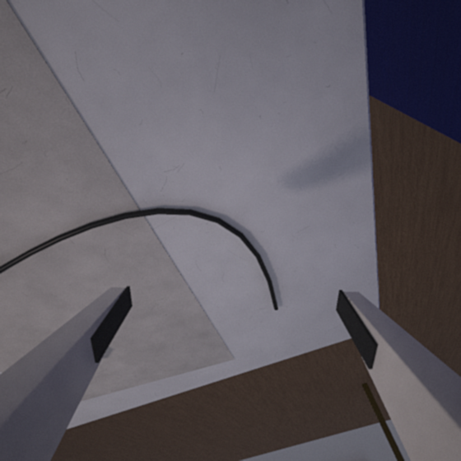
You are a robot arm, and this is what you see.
Is the robot's tool lined up with the spot at pixel (371,193), allowing 2 inches of error?
no
Check whether the end effector's approach axis comes within 1 inch of the spot at pixel (269,252).
no
I need to center on the spot at pixel (46,291). Shift left or right?
left
5 inches forward along the gripper axis — would that still leave it short of the spot at pixel (46,291)?
no
How much further along its pointing direction must the tool tip go to reach the level of the spot at pixel (371,193), in inches?
about 3.7 inches
